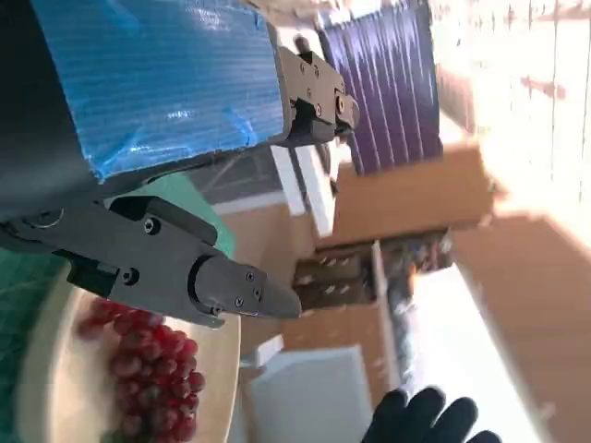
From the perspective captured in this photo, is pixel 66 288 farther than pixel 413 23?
No

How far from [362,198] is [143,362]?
3.194 metres

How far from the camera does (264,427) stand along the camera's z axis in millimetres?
1103

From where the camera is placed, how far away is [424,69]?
1.232m

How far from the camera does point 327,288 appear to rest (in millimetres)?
2864

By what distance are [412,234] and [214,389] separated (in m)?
3.048

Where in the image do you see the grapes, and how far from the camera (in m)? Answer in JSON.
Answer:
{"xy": [152, 370], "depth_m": 0.299}

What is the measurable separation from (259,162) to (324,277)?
5.259 ft

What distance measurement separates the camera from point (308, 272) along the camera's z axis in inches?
123.28

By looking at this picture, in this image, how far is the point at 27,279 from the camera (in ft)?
0.812

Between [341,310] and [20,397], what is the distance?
2.470 metres

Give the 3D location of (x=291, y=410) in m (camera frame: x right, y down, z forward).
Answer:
(-0.009, 0.559, 1.080)

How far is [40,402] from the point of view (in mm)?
200

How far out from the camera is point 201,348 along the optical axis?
0.407 meters

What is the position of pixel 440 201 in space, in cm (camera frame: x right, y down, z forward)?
(128.7, -19.4, 317.0)

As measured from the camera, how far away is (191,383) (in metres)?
0.323

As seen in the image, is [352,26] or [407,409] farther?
[352,26]

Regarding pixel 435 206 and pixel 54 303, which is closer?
pixel 54 303
